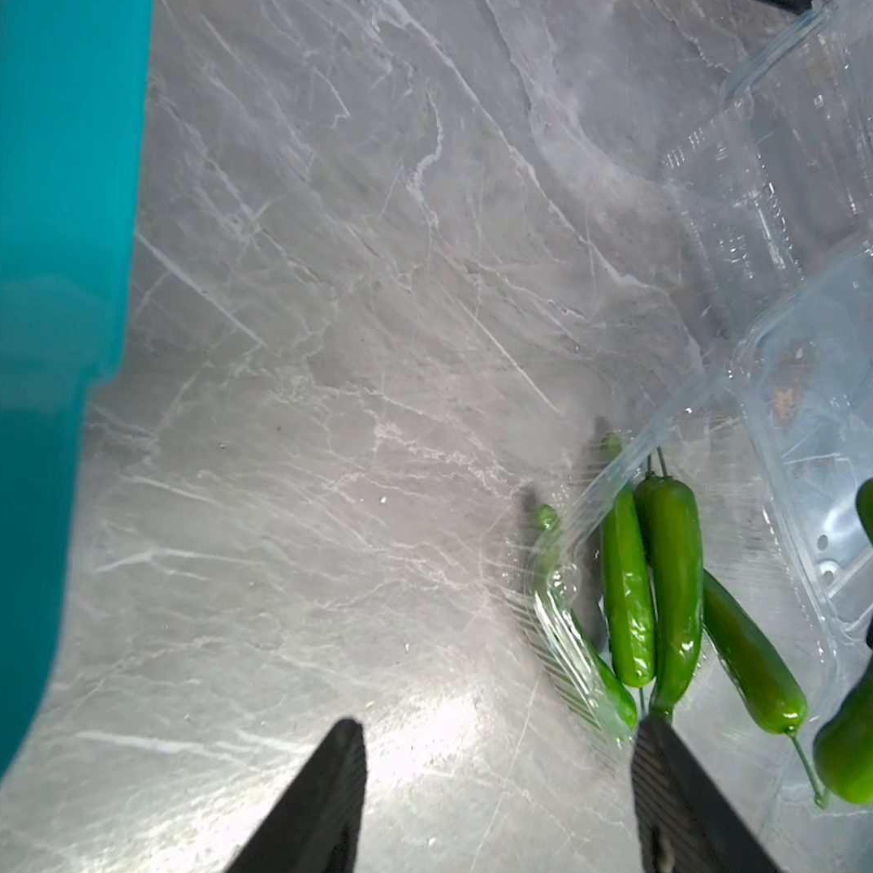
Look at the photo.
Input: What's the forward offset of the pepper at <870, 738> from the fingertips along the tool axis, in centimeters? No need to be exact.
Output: 5 centimeters
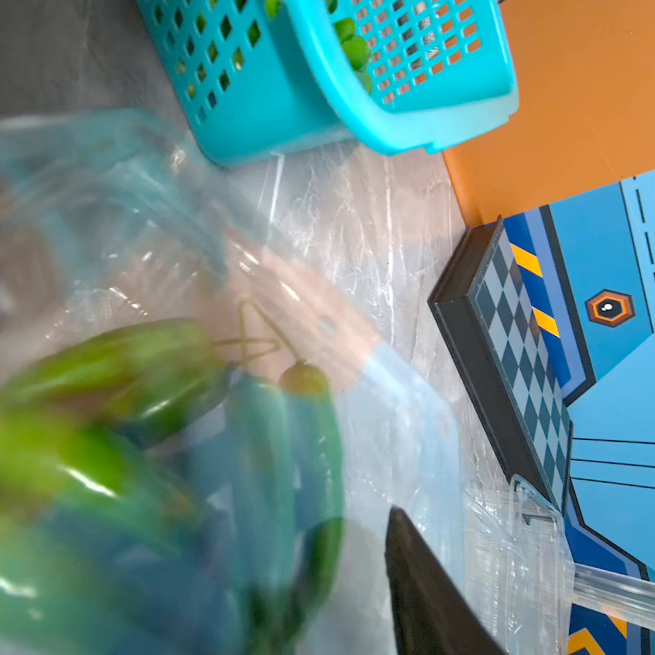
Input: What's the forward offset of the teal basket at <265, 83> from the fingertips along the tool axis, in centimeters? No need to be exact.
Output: 11 centimeters
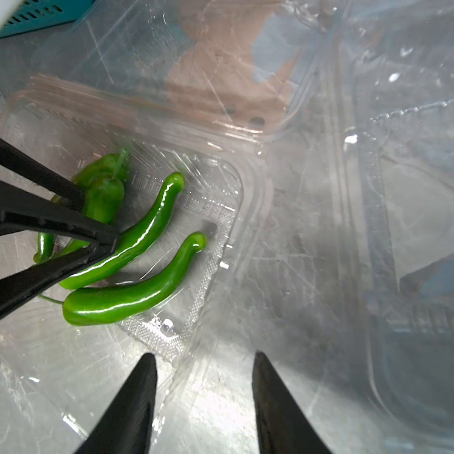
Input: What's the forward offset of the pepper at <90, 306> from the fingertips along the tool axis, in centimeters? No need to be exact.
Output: 6 centimeters
